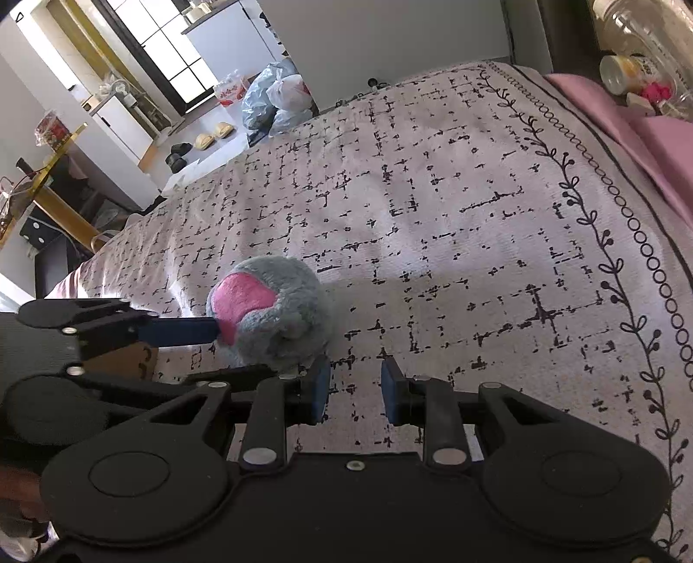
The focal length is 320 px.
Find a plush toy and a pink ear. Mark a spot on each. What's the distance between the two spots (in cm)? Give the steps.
Plush toy: pixel (270, 307), depth ~ 18.8 cm
Pink ear: pixel (241, 294), depth ~ 19.7 cm
Offset in the image plane ~ 2.3 cm
Depth offset = 19.7 - 18.8 = 0.9 cm
Distance = sqrt(offset in the image plane**2 + depth offset**2) = sqrt(2.3**2 + 0.9**2) = 2.5 cm
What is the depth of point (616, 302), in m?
0.155
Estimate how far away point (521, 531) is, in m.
0.035
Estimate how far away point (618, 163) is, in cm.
19.3
